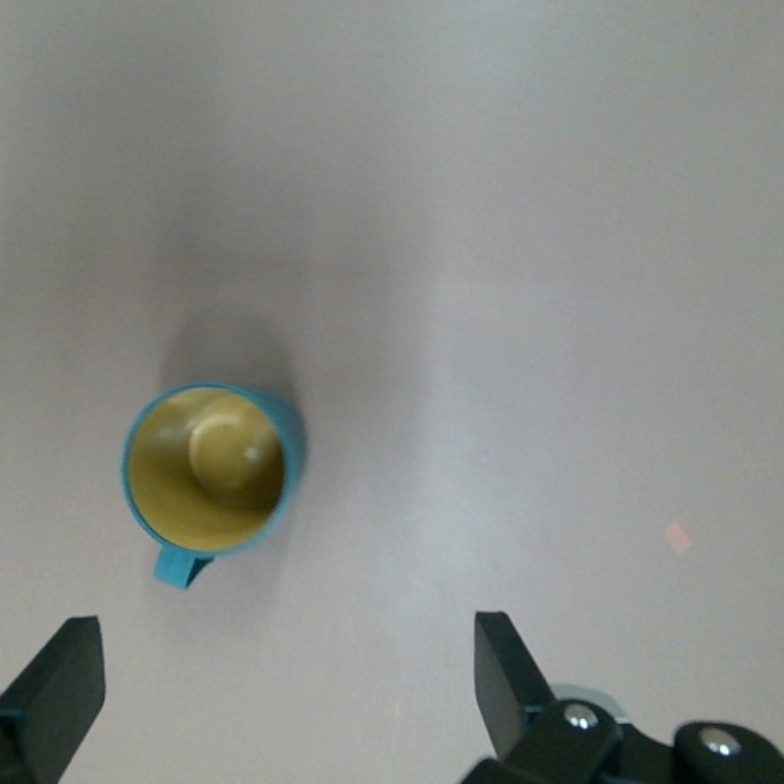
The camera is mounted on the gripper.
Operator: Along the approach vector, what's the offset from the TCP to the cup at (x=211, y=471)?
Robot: 0.222 meters
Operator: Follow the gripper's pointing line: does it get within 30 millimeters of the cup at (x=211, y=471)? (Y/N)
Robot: N
